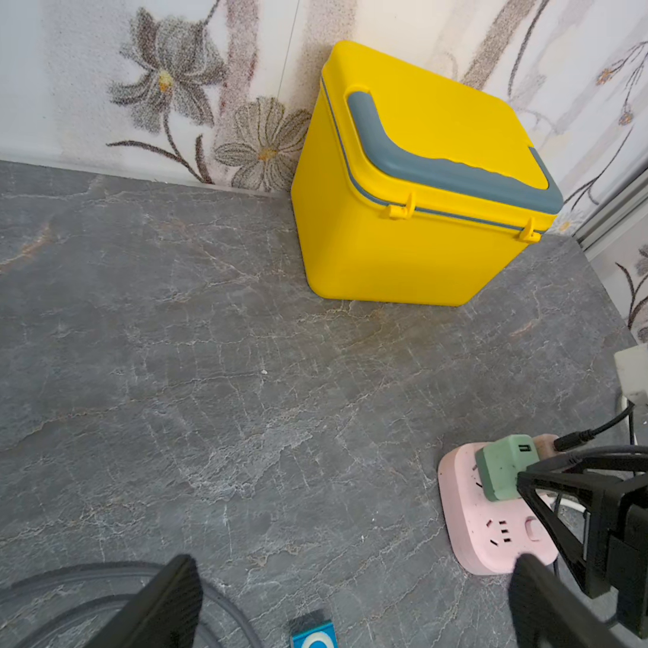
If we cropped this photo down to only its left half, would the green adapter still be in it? No
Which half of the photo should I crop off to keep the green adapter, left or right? Left
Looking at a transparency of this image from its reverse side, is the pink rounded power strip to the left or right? Left
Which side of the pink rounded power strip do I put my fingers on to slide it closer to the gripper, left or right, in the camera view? Right
